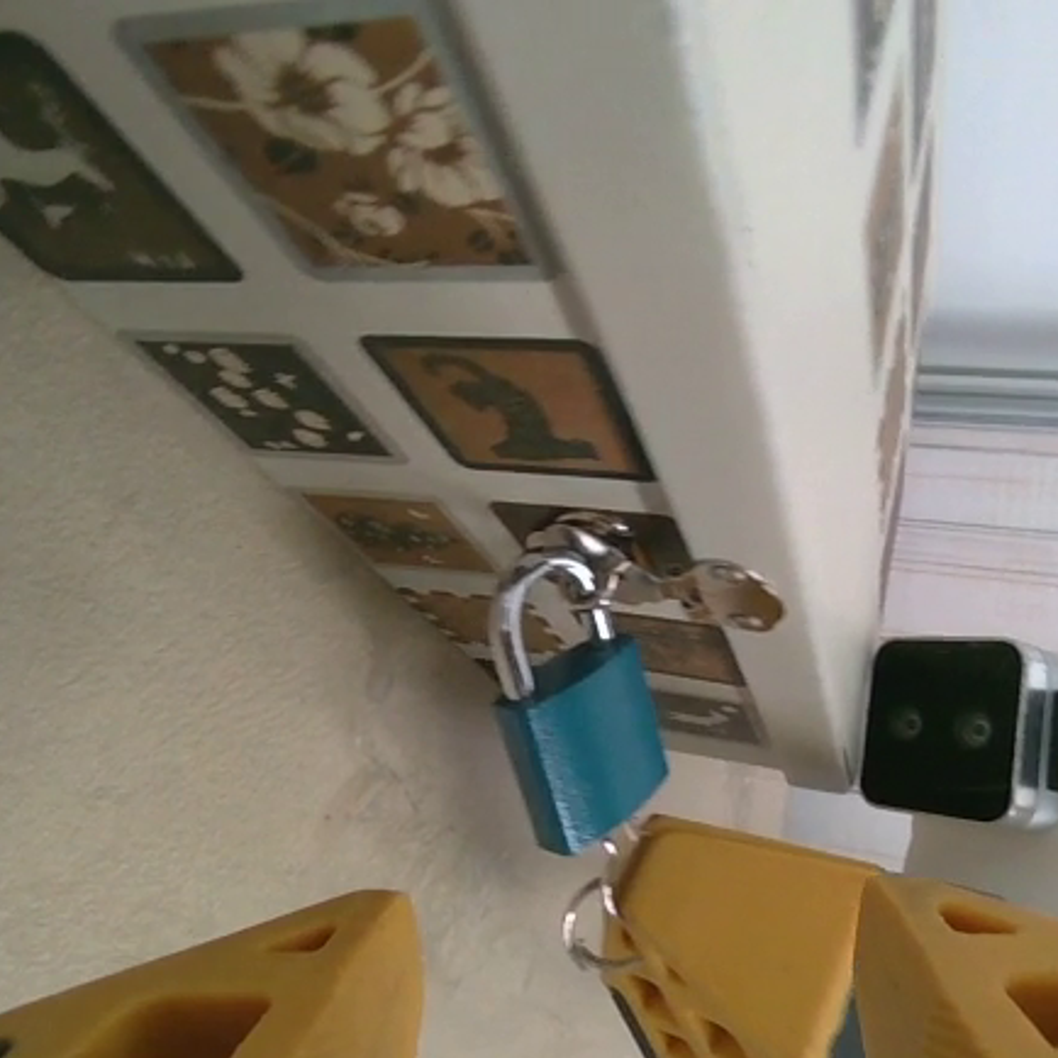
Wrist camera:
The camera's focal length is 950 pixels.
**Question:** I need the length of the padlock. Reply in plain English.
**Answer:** I'd guess 43 mm.

